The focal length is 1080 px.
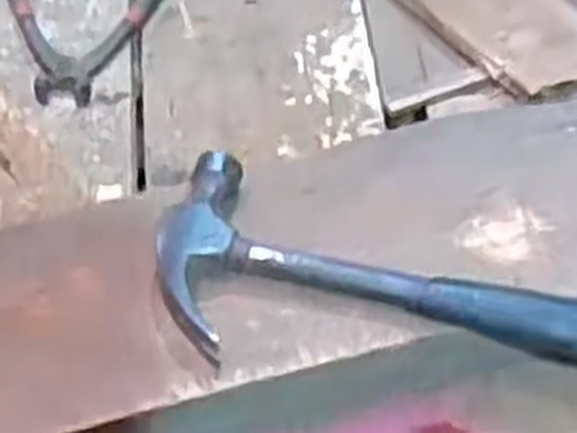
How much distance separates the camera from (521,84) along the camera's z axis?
2.658 ft

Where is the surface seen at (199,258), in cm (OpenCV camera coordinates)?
(-5.0, 2.3, 60.1)

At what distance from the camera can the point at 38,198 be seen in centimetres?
71.3

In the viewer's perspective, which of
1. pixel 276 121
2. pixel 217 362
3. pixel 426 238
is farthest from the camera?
pixel 276 121

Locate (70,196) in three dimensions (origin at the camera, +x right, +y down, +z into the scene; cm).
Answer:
(-14.7, -1.3, 72.5)

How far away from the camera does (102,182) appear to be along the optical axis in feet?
2.485

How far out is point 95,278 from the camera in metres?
0.618

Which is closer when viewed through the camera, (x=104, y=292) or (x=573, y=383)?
(x=104, y=292)

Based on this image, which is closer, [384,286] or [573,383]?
[384,286]

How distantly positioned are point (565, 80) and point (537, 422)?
26.6cm

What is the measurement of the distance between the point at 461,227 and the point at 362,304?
0.286ft

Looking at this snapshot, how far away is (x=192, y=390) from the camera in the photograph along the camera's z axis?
0.568 metres

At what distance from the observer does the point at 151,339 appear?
0.591m

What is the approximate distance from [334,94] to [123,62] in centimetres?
16.2

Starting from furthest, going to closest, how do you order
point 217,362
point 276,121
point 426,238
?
1. point 276,121
2. point 426,238
3. point 217,362

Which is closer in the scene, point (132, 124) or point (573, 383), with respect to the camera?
point (573, 383)

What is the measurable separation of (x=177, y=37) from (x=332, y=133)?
5.97 inches

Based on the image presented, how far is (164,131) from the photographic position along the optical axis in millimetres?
793

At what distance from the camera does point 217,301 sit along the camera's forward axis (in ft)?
1.963

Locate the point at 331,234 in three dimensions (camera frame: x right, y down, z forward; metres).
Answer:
(0.025, 0.011, 0.643)

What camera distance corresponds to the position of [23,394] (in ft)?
1.857

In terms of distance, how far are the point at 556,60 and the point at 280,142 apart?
0.214 meters

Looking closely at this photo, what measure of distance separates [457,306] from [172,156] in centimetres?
27.9
